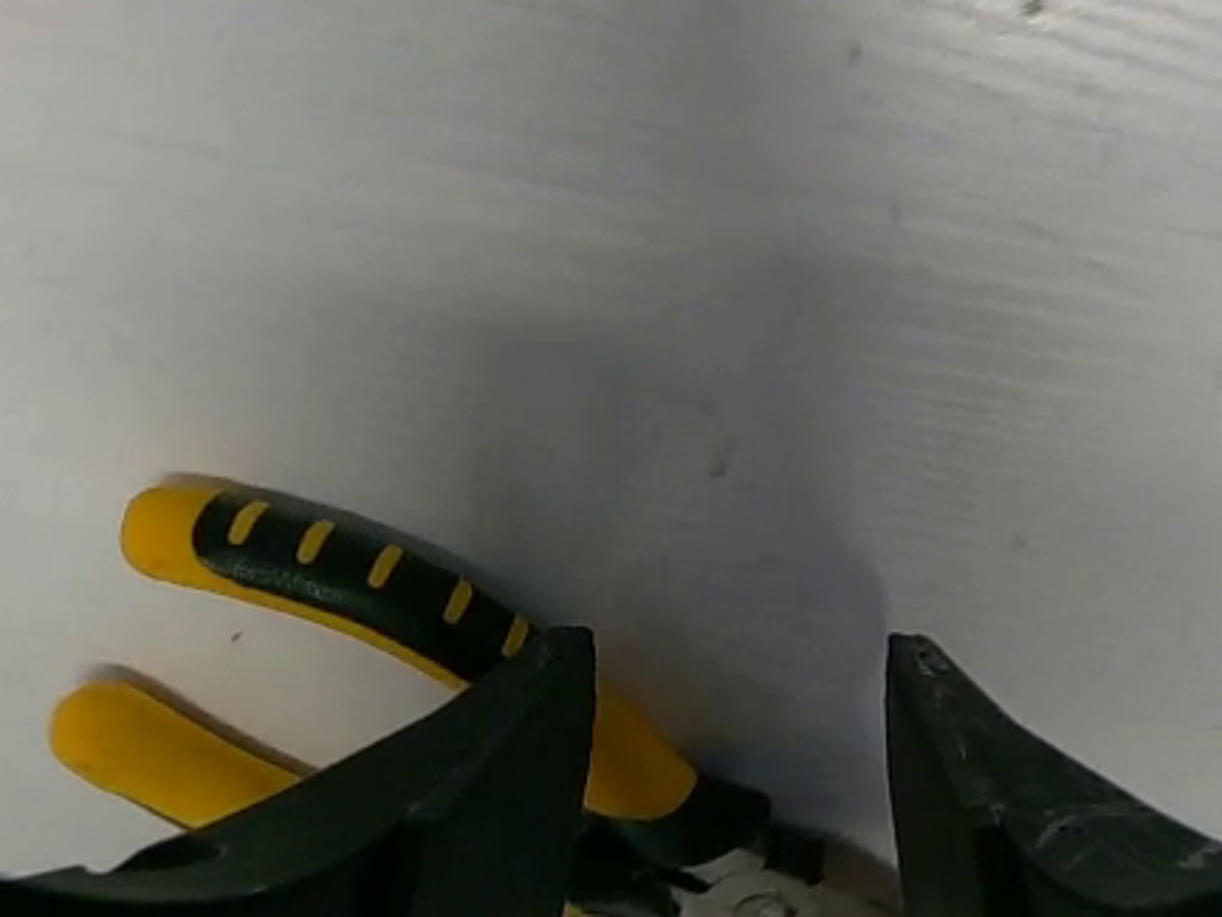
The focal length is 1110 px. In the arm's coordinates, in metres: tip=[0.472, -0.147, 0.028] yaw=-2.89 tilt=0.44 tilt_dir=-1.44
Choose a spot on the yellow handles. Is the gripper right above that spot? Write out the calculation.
Yellow handles: at (345, 585)
Where the gripper would land: (733, 616)
Offset right in the picture ≈ -0.050 m
Offset up in the picture ≈ 0.012 m
Picture right, in the arm's axes = (cos(yaw), sin(yaw)) = (cos(-2.89), sin(-2.89)) = (-0.969, -0.249)
Picture up, in the arm's axes = (-sin(yaw), cos(yaw)) = (0.249, -0.969)
Move = offset right × picture right + offset up × picture up = -0.050 × (-0.969, -0.249) + 0.012 × (0.249, -0.969) = (0.051, 0.001) m
New position = tip + move = (0.472, -0.147) + (0.051, 0.001) = (0.523, -0.146) m
Length of the move = √(0.051² + 0.001²) = 0.051 m
Lined up (within 0.02 m)? 0.051 ≥ 0.02, so no
